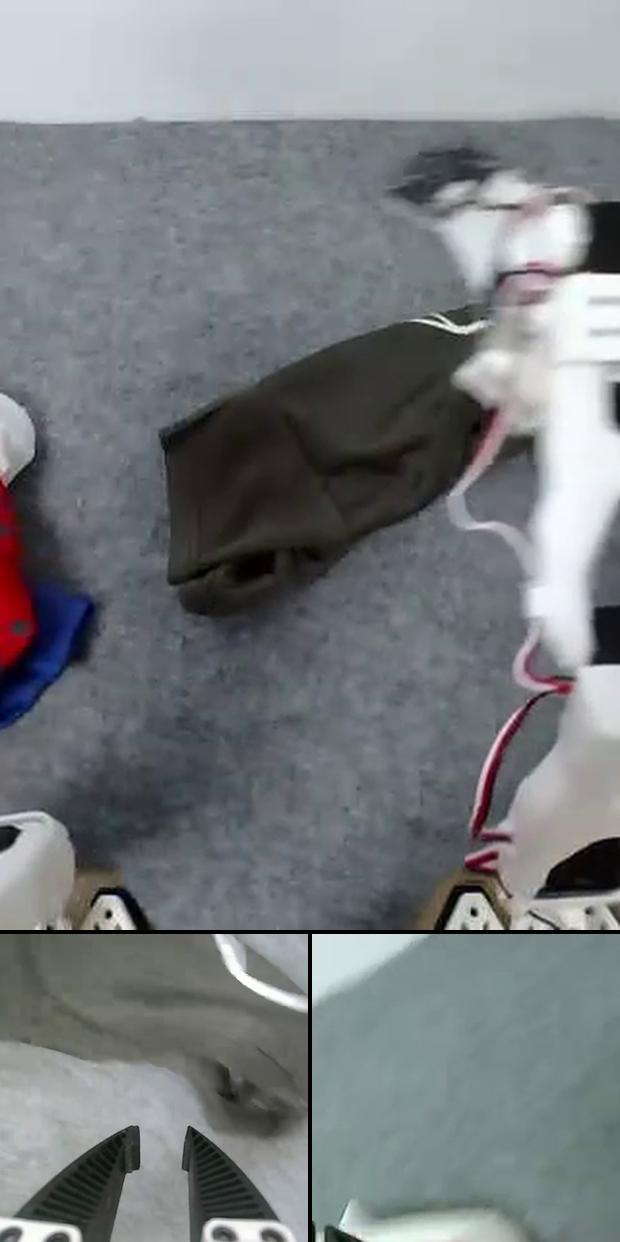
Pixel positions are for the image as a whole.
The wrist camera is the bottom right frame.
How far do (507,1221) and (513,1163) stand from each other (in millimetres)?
37

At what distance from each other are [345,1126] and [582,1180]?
171mm

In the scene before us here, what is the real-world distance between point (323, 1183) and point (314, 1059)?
10.8 centimetres

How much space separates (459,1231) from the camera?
1.097ft

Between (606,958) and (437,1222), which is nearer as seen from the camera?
(437,1222)

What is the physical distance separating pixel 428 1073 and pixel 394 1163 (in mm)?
70

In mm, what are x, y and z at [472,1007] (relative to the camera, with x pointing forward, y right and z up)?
(464, 4, 56)

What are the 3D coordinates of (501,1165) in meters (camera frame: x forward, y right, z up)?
(0.403, 0.022, -0.048)

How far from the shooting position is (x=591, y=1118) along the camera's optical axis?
398mm

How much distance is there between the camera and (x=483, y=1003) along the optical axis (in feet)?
1.515

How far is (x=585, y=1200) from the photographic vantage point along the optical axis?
1.237 feet

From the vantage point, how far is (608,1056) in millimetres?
413

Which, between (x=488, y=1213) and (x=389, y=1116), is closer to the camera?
(x=488, y=1213)

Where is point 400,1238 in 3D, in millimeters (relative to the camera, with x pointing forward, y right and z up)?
(336, -34, -80)

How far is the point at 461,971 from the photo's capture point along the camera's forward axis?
483mm

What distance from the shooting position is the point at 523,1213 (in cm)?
38.5

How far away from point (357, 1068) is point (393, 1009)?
54 mm

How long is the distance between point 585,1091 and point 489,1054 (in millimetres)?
71

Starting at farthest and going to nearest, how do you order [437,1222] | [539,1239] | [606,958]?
[606,958] → [539,1239] → [437,1222]

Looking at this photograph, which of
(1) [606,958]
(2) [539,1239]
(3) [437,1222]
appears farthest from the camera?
(1) [606,958]

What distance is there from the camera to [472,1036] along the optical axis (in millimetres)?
453

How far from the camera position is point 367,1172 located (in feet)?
1.419
